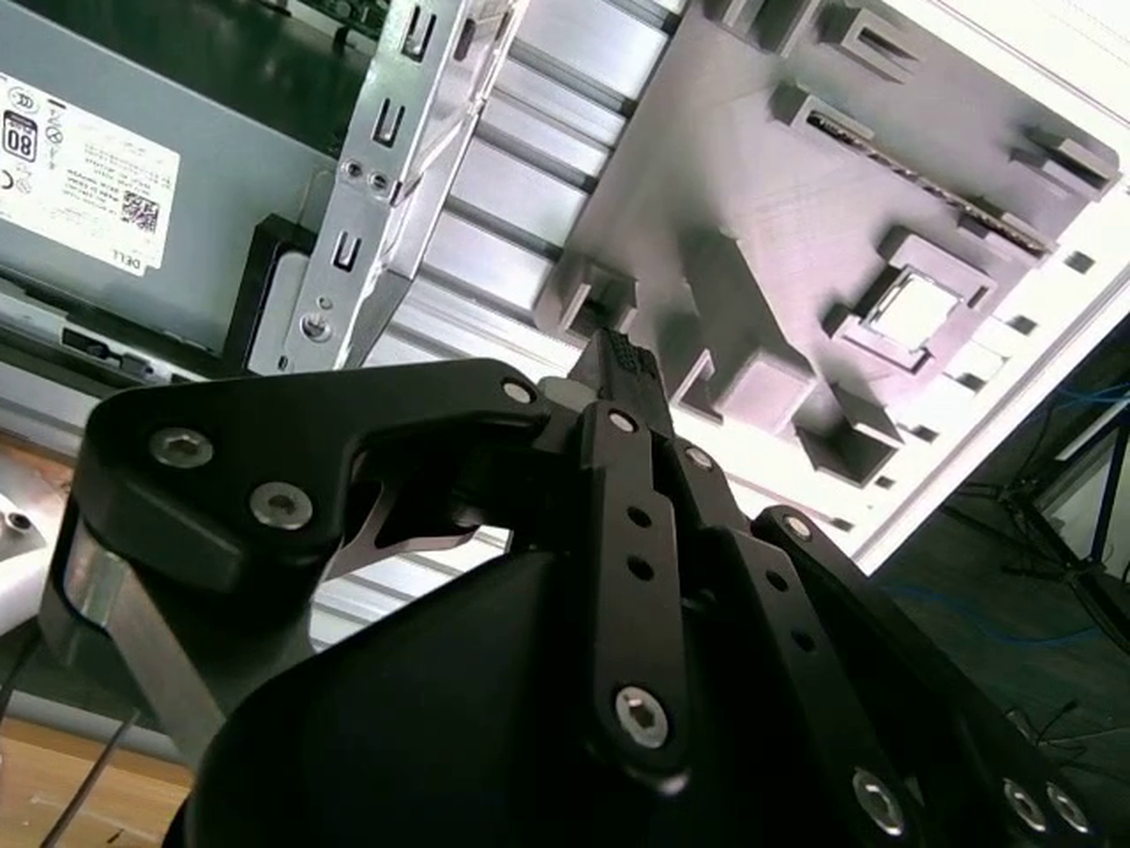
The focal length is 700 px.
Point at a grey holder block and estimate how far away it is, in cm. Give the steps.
Position in the image: (866, 440)
Edge pixels: (822, 471), (877, 405)
Size in pixels = √((877 − 822)² + (471 − 405)²) = 86 px
True size ≈ 4.9 cm
Distance = focal length × true size ÷ size in pixels = 700 × 4.9 ÷ 86 = 39.9 cm
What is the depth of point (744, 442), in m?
0.431
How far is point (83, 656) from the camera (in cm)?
8.1
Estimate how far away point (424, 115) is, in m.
0.175
